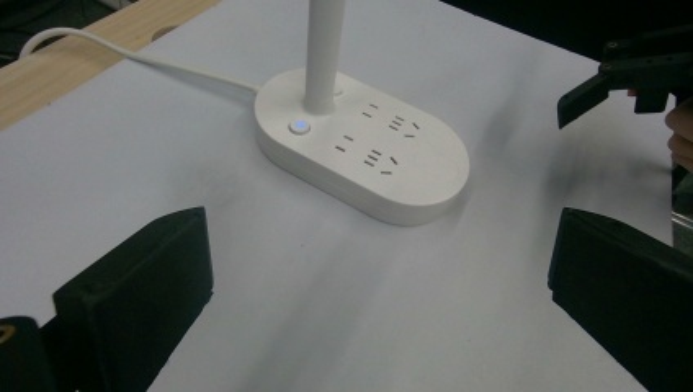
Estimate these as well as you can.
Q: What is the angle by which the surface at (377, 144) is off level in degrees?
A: 0°
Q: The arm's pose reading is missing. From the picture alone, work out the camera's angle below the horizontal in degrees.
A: 56°
